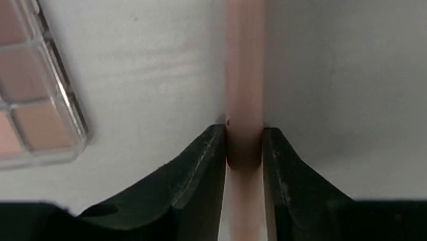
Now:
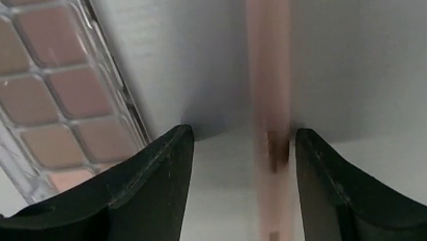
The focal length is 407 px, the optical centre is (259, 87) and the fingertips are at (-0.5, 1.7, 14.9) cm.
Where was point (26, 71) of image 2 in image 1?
out of view
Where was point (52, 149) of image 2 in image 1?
out of view
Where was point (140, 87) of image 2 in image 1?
[57, 13]
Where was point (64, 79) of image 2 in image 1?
out of view
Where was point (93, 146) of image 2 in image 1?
[8, 82]
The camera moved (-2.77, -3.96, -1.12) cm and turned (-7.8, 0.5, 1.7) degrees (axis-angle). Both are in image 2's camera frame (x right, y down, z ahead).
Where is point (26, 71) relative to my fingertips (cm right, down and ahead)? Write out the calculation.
Match in image 1: out of view, so can't triangulate
Depth by eye ~ 13.1 cm
Right of the camera = (x - centre x) * depth / focal length = (26 - 259) * 13.1 / 407 = -7.5 cm
Down from the camera = (y - centre y) * depth / focal length = (71 - 87) * 13.1 / 407 = -0.5 cm
Offset = (right, down, depth) - fingertips = (-7.5, -0.5, 13.1) - (-0.5, 1.7, 14.9) = (-7.0, -2.2, -1.8) cm
Would the fingertips close on that exact spot? no
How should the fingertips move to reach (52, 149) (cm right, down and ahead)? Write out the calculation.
Match in image 1: out of view, so can't triangulate
Depth by eye ~ 15.0 cm
Right of the camera = (x - centre x) * depth / focal length = (52 - 259) * 15.0 / 407 = -7.6 cm
Down from the camera = (y - centre y) * depth / focal length = (149 - 87) * 15.0 / 407 = 2.3 cm
Offset = (right, down, depth) - fingertips = (-7.6, 2.3, 15.0) - (-0.5, 1.7, 14.9) = (-7.1, 0.6, 0.1) cm
Would the fingertips close on that exact spot? no
